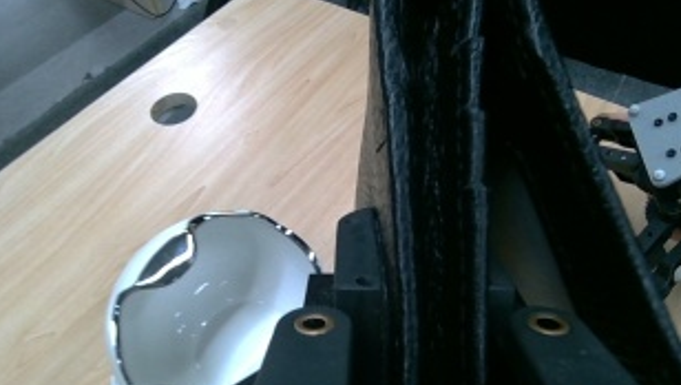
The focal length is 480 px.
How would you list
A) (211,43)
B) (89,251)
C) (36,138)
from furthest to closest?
1. (36,138)
2. (211,43)
3. (89,251)

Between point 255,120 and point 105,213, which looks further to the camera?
point 255,120

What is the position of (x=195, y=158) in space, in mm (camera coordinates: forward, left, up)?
(476, 141, 33)

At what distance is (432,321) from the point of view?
0.074 metres

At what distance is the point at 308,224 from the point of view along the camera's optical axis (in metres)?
0.423

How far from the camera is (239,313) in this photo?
354mm

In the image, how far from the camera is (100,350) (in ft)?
1.188

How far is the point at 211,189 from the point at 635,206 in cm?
38.2

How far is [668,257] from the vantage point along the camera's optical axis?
29.3 centimetres

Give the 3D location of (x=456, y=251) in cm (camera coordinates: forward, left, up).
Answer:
(7.3, -1.8, -0.9)

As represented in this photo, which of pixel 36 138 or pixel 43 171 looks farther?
pixel 36 138

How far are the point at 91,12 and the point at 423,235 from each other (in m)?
1.872

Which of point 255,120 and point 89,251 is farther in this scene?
point 255,120

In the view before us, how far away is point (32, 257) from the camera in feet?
1.365

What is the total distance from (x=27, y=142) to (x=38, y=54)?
0.380 m

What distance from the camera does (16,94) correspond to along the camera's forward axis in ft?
4.627

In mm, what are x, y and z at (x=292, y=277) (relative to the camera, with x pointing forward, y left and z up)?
(340, 34, -61)

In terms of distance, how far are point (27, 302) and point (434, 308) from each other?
421mm

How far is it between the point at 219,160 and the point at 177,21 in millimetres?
1294

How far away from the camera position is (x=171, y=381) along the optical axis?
0.308 metres

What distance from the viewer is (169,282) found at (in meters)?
0.267

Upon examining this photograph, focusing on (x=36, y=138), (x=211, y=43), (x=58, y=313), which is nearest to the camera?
(x=58, y=313)

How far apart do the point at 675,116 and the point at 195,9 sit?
1.601m
